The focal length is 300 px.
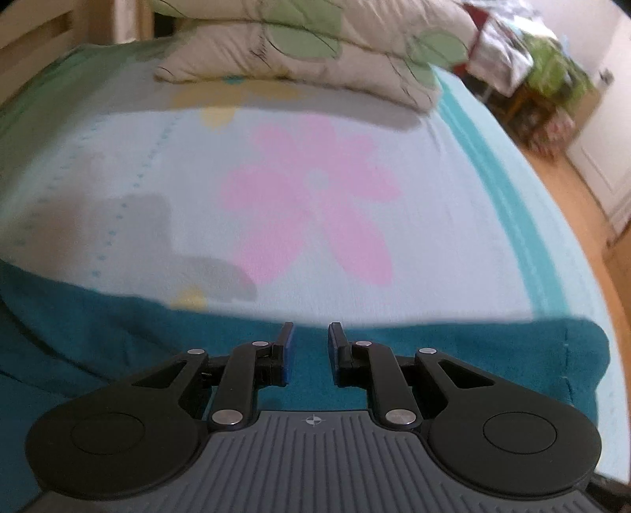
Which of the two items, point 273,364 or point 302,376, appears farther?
point 302,376

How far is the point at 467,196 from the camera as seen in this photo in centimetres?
39.3

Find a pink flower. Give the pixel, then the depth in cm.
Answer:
(312,198), 33.2 cm

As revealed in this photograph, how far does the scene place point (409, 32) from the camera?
14.95 inches

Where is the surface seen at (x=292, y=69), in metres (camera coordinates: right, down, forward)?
(-0.033, -0.364, 0.463)

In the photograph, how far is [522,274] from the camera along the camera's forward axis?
327 millimetres

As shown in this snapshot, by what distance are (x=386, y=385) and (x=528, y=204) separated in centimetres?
54.6

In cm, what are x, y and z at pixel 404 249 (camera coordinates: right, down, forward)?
(10.4, -1.6, 31.2)

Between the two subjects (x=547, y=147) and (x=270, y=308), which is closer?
(x=270, y=308)

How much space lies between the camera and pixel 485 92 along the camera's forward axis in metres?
1.26

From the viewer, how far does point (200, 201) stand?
12.01 inches

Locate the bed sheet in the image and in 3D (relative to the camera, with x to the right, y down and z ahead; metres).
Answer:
[434,245], at (0.146, -0.022, 0.323)

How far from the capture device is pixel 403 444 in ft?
0.17

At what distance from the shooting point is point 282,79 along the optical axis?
0.50m

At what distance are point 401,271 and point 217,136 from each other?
0.30 meters

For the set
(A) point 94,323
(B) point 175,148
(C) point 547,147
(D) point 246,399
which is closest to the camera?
(D) point 246,399

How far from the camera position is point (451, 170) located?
0.42 metres

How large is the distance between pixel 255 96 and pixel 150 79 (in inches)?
10.24

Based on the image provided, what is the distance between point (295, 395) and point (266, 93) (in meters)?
0.49
